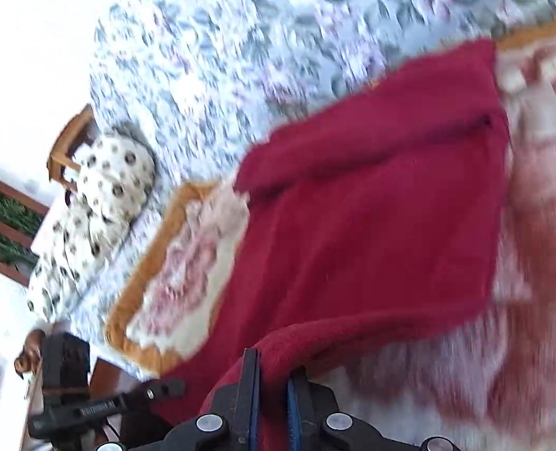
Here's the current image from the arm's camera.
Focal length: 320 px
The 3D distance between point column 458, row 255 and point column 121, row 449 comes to 203 mm.
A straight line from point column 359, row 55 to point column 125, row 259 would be 693 mm long.
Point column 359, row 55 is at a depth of 431 mm.
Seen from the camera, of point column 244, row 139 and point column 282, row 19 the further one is point column 244, row 139.
